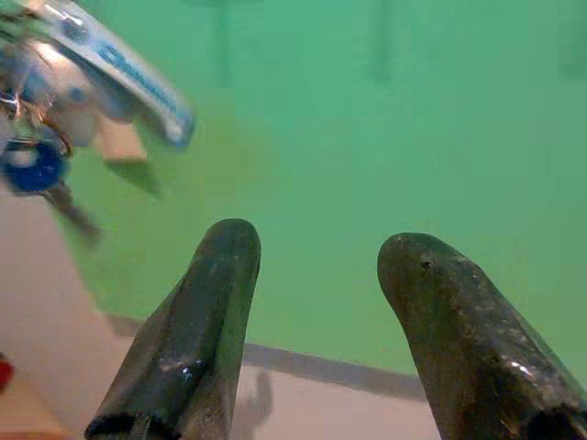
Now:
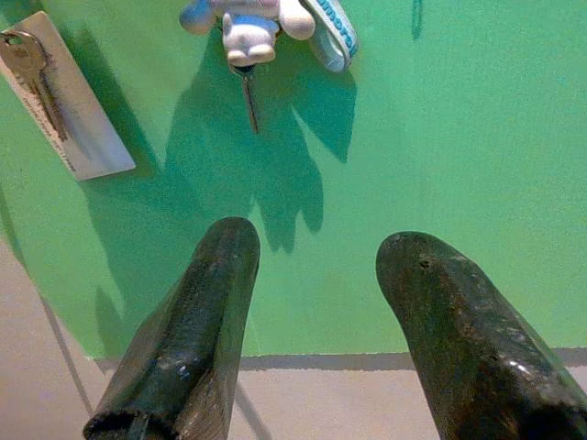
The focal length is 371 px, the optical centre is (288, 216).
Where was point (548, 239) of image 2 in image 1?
hidden
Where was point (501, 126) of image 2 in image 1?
[421, 174]
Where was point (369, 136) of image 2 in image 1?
[311, 161]
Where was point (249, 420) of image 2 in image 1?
hidden
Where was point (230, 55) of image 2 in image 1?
moved
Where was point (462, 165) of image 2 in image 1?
[387, 200]
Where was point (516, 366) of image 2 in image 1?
on the gripper
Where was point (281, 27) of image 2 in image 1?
moved
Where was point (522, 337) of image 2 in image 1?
on the gripper
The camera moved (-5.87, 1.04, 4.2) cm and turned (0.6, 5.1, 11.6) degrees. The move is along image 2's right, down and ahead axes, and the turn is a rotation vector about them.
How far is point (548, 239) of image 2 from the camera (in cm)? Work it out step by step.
Match in image 1: hidden, so can't triangulate
Depth ≈ 23.4 cm
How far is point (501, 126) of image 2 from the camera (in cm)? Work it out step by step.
Match in image 1: (421, 174)
Lens distortion: small
Without the rotation = (421, 174) rotated by (-0.6, -5.1, -11.6) degrees = (375, 157)
Shift in x = 375 - 501 = -126 px
Pixels from centre = 375 - 288 = 87 px
Depth = (focal length · move right - pixels from centre · move ahead) / shift = (371 · (-5.87) - 87 · 4.2) / (-126) = (-2177.77 - 365.4) / (-126) = -2543.17 / (-126) = 20.2 cm
